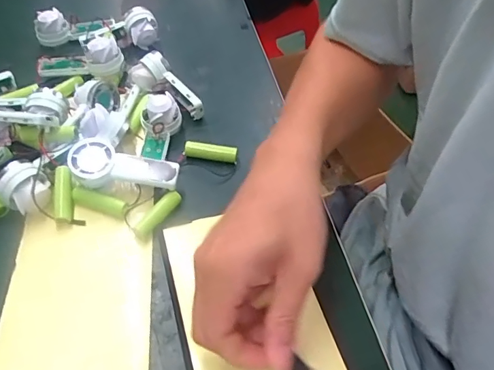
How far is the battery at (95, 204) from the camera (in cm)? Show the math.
Endpoints: (71, 192), (125, 210)
Physical size ≈ 4.9 cm
Apparent size = sqrt((125 - 71)^2 + (210 - 192)^2) = 57 px
Focal length ≈ 430 px
Depth = focal length * physical size / apparent size = 430 * 4.9 / 57 = 37.0 cm
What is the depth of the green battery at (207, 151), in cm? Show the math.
Endpoints: (184, 148), (237, 156)
Physical size ≈ 5.2 cm
Apparent size = sqrt((237 - 184)^2 + (156 - 148)^2) = 54 px
Depth = focal length * physical size / apparent size = 430 * 5.2 / 54 = 41.4 cm
